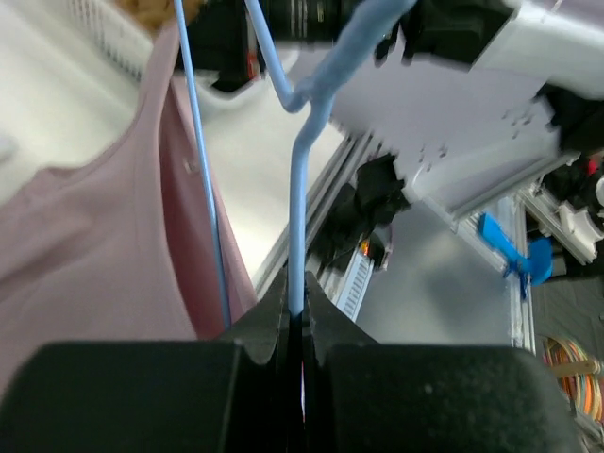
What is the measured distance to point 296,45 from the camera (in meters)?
0.307

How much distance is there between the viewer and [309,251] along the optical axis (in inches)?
22.42

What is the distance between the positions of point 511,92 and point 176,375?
0.803 meters

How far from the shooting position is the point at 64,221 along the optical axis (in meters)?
0.352

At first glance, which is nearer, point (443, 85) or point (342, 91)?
point (443, 85)

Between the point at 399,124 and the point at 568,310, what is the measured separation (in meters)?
3.378

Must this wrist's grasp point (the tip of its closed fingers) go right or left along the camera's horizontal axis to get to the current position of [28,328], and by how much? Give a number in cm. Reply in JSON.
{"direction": "left", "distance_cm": 23.9}

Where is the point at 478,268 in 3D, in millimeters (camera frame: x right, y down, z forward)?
(406, 90, 851)

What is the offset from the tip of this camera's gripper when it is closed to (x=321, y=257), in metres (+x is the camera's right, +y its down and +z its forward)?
(0.030, 0.023, 0.428)

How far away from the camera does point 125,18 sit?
431 mm

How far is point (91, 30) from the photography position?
1.612ft

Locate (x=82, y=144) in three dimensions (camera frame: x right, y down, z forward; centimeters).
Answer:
(-26.8, -10.3, 44.2)

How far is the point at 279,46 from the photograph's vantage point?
0.307 m

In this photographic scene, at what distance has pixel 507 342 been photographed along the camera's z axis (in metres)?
0.777

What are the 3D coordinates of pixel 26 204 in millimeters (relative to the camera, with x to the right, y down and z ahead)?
(-275, -26, 362)

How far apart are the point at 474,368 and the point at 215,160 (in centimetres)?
55.1

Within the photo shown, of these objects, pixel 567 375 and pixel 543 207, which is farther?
pixel 567 375

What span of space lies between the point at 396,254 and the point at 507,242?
1.519ft

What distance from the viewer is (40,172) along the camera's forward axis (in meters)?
0.391

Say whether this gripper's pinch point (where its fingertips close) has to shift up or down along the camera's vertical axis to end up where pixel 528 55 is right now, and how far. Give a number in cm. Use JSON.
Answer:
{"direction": "up", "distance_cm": 17.7}

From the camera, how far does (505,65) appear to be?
33.1 centimetres

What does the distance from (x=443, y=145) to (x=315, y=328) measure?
0.481 metres

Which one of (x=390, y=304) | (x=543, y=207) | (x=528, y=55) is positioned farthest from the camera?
(x=543, y=207)

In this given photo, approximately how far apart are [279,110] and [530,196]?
1016 mm

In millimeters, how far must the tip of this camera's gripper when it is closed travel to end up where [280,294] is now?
39

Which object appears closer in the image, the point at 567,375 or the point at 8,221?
the point at 8,221

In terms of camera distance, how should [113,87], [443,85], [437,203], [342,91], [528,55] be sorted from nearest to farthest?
[528,55] < [113,87] < [443,85] < [342,91] < [437,203]
